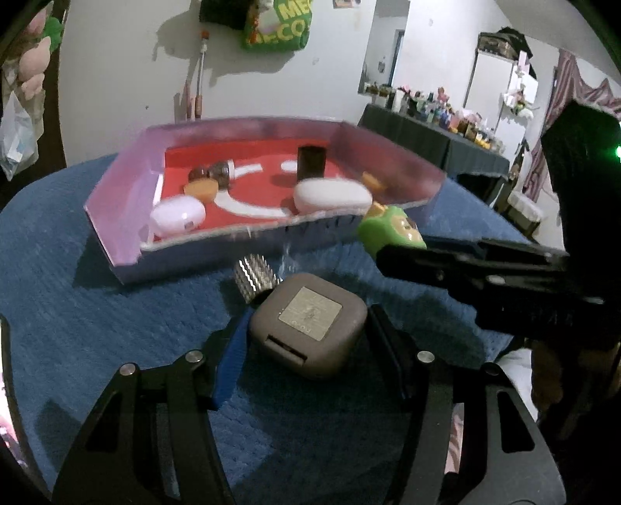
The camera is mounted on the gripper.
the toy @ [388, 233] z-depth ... 5 inches
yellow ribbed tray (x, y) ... No yellow ribbed tray in this image
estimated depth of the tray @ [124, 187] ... 7 inches
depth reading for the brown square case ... 4 inches
